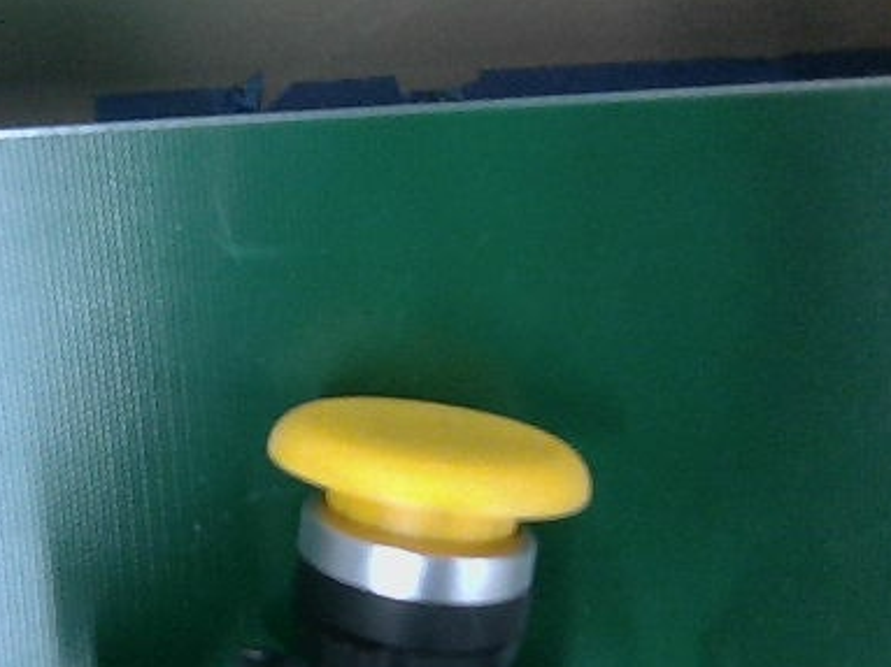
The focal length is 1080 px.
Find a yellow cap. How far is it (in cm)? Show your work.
Position in the image: (410, 470)
Edge pixels: (271, 453), (590, 493)
Span in the image = √((590 − 271)² + (493 − 453)²) = 321 px
Real span ≈ 4.1 cm
Depth = focal length × real span / span in the image = 1080 × 4.1 / 321 = 13.8 cm
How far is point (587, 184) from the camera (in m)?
0.143
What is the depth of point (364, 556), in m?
0.133
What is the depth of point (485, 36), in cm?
20.6
